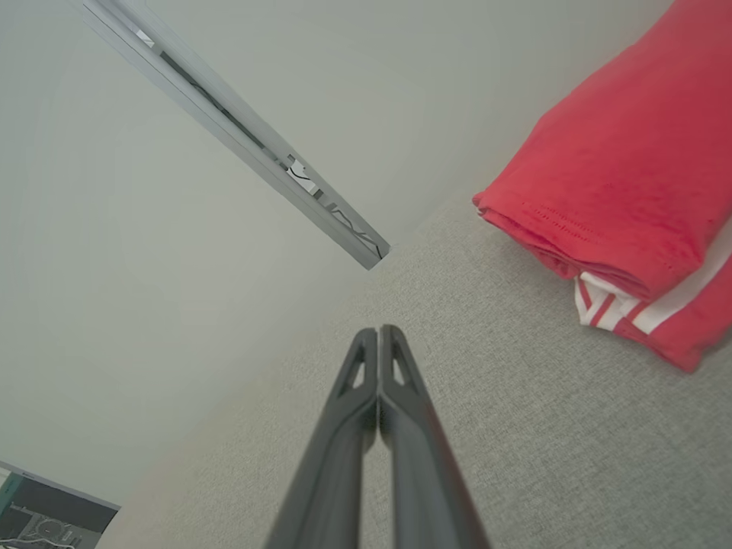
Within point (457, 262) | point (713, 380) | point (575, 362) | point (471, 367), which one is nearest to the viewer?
point (713, 380)

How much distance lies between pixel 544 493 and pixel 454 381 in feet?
0.27

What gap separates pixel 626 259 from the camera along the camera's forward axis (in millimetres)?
150

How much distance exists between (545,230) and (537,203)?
0.064ft

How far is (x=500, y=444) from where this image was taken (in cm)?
19.0

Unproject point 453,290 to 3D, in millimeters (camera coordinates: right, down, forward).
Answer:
(70, 13, 300)

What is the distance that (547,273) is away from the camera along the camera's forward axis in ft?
0.78

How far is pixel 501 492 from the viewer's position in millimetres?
176

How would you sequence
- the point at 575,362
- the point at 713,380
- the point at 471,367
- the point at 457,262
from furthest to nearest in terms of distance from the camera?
1. the point at 457,262
2. the point at 471,367
3. the point at 575,362
4. the point at 713,380

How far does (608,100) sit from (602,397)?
16.3 cm

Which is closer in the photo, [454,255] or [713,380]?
[713,380]

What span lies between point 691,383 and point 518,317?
0.307 ft

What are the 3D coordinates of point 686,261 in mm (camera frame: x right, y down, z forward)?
(125, -5, 140)

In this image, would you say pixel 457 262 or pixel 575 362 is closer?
pixel 575 362

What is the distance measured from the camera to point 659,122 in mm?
171

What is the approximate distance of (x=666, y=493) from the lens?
0.14m

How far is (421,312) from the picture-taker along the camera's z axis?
1.028 feet

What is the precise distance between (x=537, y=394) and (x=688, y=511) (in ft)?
0.24

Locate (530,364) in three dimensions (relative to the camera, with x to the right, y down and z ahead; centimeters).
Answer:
(9.1, 5.0, 20.6)

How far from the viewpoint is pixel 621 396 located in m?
0.17

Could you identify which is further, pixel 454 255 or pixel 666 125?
pixel 454 255

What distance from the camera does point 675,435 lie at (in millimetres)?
144

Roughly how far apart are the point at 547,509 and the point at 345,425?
141 millimetres
